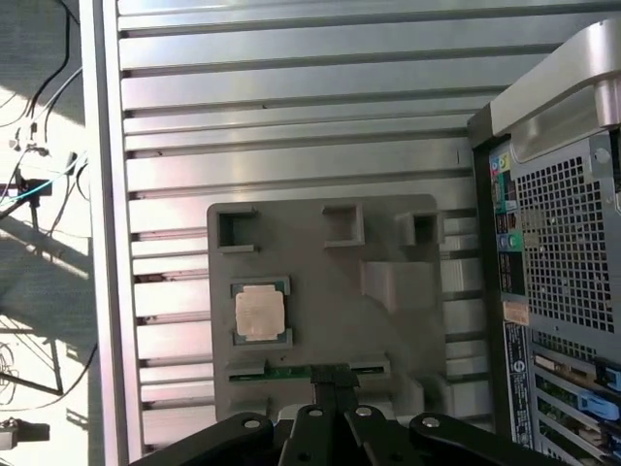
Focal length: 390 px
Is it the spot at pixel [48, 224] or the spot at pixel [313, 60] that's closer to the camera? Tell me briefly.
It looks like the spot at pixel [313, 60] is nearer.

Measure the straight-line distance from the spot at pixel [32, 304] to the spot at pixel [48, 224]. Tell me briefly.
~249 millimeters

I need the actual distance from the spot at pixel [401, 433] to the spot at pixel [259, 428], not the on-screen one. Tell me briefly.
Somewhere around 37 millimeters.

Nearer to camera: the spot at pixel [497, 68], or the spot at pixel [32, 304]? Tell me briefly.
The spot at pixel [497, 68] is nearer.

